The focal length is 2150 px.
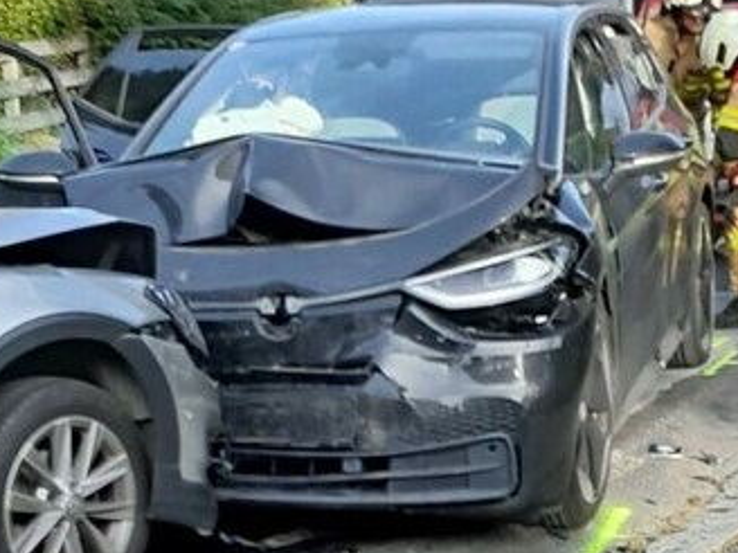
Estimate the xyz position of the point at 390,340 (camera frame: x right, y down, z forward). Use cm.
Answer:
(6, 19, 645)

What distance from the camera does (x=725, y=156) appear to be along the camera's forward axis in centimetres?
1054

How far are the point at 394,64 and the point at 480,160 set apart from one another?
0.80 meters

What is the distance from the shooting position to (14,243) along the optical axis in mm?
6228

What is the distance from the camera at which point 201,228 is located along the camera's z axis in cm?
698

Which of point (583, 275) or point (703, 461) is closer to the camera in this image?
point (583, 275)

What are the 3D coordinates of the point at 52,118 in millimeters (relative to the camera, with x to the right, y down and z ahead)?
(-1923, -965, 13112)

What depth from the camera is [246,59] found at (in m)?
8.18

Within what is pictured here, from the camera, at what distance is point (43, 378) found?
6.09 meters

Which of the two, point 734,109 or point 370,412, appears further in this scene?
point 734,109

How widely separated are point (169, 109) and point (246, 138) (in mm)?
889

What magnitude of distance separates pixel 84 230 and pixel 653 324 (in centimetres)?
262

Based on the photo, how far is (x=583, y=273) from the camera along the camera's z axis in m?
6.79

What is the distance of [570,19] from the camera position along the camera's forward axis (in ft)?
26.6

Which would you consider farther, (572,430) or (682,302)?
(682,302)

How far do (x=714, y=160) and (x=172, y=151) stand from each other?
3.78 meters

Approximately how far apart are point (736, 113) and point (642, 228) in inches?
103

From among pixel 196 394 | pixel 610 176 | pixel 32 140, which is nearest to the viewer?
pixel 196 394

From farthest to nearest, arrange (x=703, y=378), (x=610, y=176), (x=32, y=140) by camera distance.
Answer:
(x=32, y=140) → (x=703, y=378) → (x=610, y=176)

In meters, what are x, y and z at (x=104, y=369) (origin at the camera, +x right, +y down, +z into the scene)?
(-0.78, 0.27, 6.32)

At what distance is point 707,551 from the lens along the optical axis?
6.50 metres

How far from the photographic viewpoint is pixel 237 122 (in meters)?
7.83

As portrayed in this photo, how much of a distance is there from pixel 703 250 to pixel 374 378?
3.48m
